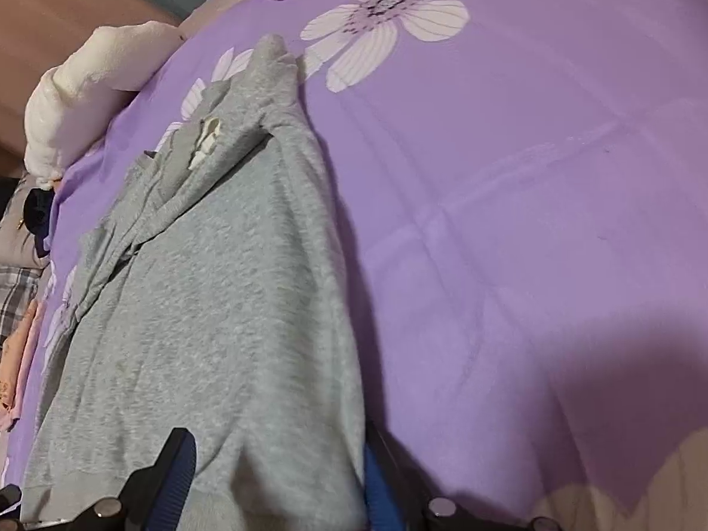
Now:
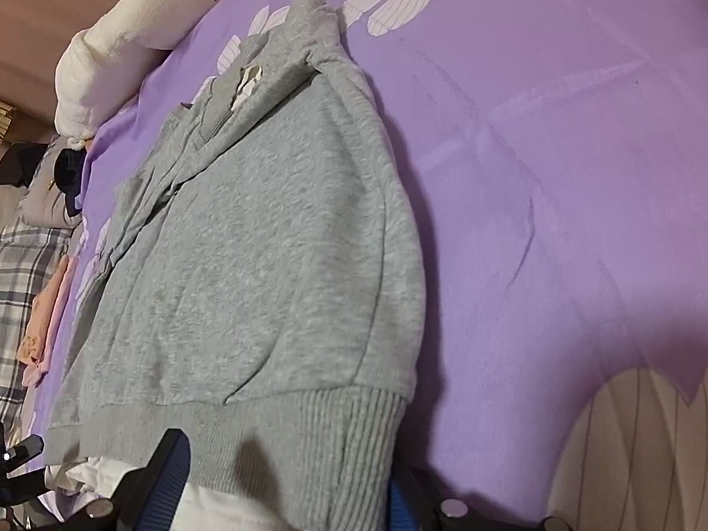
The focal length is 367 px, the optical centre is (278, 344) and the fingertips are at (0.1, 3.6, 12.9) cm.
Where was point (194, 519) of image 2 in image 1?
out of view
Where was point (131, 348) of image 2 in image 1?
[95, 416]
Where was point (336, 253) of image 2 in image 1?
[280, 349]
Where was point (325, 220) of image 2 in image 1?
[274, 310]
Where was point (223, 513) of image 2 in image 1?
out of view
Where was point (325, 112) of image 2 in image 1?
[278, 185]
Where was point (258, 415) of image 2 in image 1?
[218, 514]
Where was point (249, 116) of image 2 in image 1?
[205, 180]
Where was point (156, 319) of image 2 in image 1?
[117, 392]
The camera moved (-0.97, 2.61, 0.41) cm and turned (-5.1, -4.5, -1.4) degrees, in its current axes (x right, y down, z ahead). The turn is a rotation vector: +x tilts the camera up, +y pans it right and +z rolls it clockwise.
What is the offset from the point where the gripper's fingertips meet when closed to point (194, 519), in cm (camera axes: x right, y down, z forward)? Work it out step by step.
In image 1: out of view, so can't triangulate
Depth by eye ≈ 13.6 cm
Right of the camera ≈ -3.5 cm
Down from the camera ≈ 7.2 cm
Offset = (right, down, depth) − fingertips = (-3.5, 7.2, 13.6) − (0.1, 3.6, 12.9) = (-3.6, 3.6, 0.7) cm
Would the fingertips close on that exact spot? no
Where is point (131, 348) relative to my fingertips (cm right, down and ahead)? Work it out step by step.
In image 1: (95, 416)
Lens distortion: too large to triangulate
Depth by eye ≈ 26.6 cm
Right of the camera ≈ -11.4 cm
Down from the camera ≈ 0.3 cm
Offset = (right, down, depth) − fingertips = (-11.4, 0.3, 26.6) − (0.1, 3.6, 12.9) = (-11.5, -3.3, 13.7) cm
Would the fingertips close on that exact spot? no
